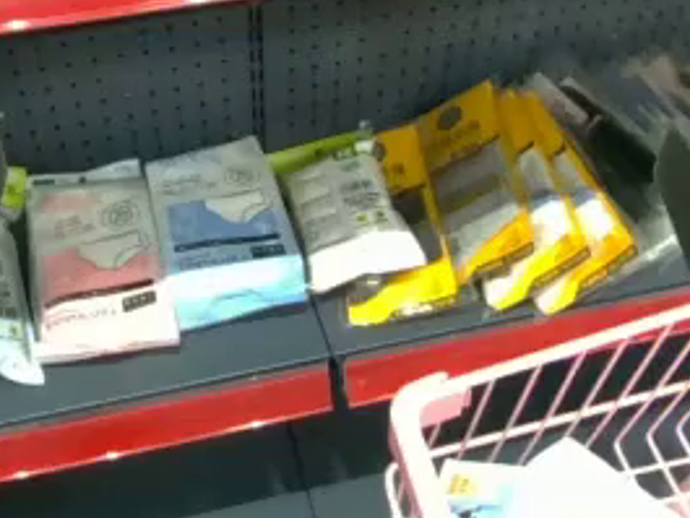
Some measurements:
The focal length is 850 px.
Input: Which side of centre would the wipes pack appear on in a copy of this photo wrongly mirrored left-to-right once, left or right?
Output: Right
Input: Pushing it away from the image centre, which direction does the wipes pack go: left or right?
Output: Left
